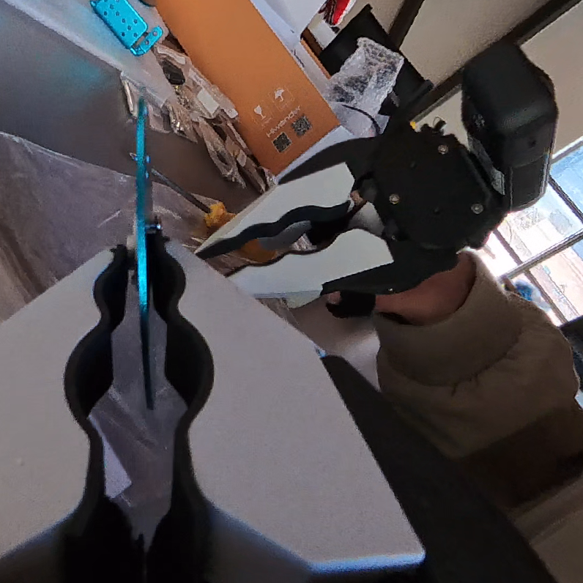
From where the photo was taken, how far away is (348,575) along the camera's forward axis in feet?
0.222

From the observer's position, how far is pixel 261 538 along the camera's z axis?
68mm

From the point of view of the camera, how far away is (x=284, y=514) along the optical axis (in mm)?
72

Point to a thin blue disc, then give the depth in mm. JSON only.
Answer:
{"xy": [142, 207], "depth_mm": 121}

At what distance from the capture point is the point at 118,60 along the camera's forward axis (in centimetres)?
43.4

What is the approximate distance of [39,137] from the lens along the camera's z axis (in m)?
0.277
